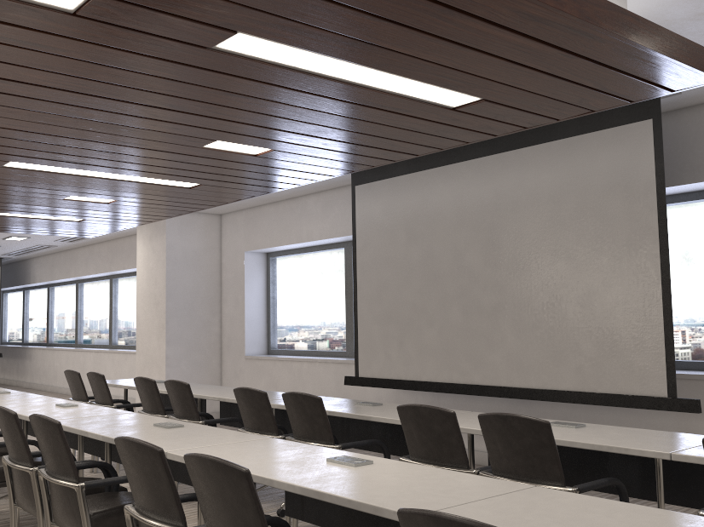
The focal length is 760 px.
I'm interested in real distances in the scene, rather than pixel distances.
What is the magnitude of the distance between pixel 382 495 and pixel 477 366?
13.5 feet

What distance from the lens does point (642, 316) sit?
534 cm

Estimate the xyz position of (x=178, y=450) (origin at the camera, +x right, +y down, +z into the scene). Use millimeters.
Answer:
(-769, 830, 3331)

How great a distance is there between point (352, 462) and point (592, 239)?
133 inches

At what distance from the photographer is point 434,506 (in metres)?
2.28

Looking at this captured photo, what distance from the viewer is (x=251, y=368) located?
10.1m

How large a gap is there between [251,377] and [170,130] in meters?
6.19

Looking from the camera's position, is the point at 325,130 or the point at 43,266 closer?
the point at 325,130

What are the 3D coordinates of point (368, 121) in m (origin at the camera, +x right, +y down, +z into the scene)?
(0.09, -0.80, 4.27)

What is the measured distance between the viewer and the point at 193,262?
10.5m

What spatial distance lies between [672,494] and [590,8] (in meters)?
2.32

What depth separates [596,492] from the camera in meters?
5.94

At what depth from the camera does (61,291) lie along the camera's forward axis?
16636 millimetres

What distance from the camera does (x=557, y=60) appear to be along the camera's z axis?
333 centimetres

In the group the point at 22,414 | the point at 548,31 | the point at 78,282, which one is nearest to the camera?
the point at 548,31

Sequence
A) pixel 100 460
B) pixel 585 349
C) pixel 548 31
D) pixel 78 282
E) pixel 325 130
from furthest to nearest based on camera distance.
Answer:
pixel 78 282 → pixel 100 460 → pixel 585 349 → pixel 325 130 → pixel 548 31

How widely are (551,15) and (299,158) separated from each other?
8.50 ft

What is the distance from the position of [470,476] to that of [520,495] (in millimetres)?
320

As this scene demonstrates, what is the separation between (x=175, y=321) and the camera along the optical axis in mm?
10237

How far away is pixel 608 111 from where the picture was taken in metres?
5.59

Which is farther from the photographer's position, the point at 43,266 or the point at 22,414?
the point at 43,266

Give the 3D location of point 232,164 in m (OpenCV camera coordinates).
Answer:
(-0.85, -0.70, 5.30)

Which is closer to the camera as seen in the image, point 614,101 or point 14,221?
point 614,101
